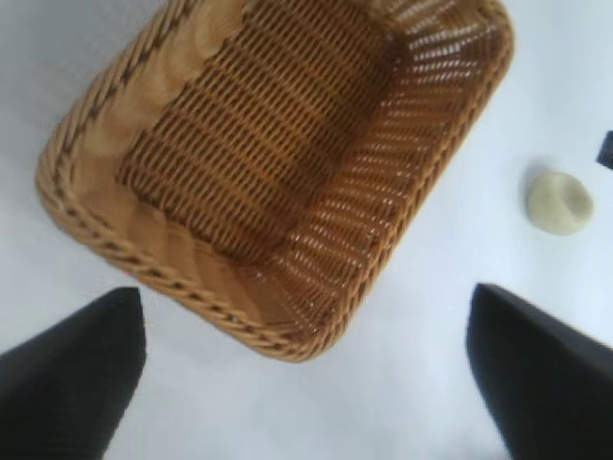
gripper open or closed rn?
open
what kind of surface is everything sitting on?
plain white or pale grey surface
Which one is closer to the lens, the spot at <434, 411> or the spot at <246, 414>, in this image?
The spot at <246, 414>
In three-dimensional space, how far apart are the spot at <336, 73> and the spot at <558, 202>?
10.2 inches
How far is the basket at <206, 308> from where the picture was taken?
9.9 inches
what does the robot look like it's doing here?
probably a pick and place into the basket
